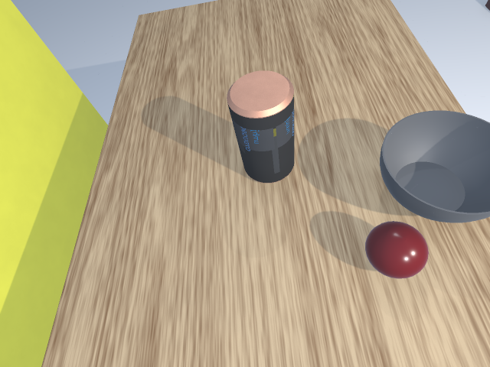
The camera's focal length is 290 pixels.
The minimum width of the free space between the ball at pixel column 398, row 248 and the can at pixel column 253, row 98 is 4.6 inches.
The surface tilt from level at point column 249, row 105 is 0°.
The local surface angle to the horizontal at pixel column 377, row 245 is 50°.
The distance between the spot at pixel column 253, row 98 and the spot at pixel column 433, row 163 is 9.0 inches.
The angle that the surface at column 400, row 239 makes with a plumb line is 83°.
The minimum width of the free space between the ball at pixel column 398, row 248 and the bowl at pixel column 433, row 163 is 0.6 inches.
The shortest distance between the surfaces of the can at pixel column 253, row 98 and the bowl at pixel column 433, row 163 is 3.6 inches.
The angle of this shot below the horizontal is 57°.
